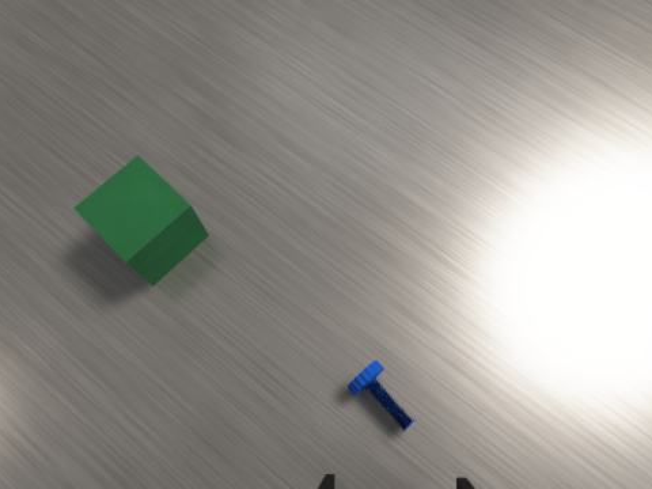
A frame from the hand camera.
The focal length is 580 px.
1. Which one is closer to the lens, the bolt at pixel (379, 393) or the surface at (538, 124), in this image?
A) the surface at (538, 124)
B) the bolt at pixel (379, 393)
B
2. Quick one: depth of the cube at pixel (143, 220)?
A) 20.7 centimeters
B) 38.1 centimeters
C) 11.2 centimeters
A
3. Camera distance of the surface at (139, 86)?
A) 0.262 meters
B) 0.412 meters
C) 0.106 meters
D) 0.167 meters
A
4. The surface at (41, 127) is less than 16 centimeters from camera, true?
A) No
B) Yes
A
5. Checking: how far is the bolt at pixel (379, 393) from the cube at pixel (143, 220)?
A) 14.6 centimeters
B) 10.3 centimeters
B
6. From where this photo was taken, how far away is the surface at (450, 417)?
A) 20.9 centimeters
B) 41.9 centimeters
A
